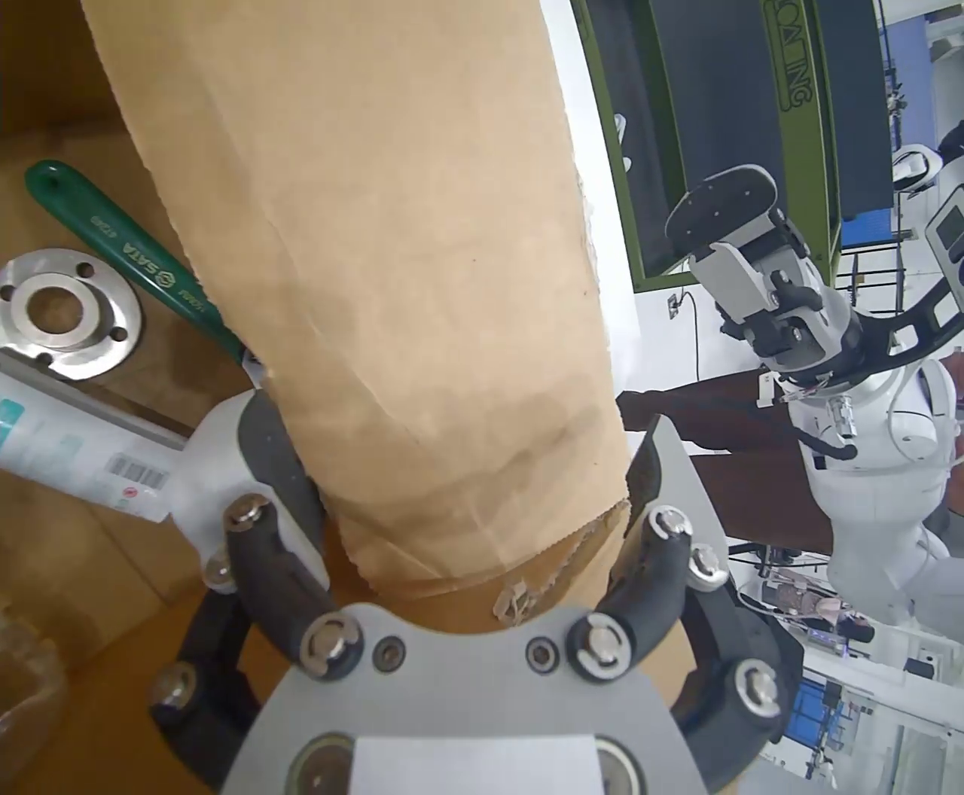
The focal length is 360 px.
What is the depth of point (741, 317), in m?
0.213
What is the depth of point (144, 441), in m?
0.147
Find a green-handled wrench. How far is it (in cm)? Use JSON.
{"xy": [152, 272], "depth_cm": 16.6}
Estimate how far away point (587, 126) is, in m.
0.387
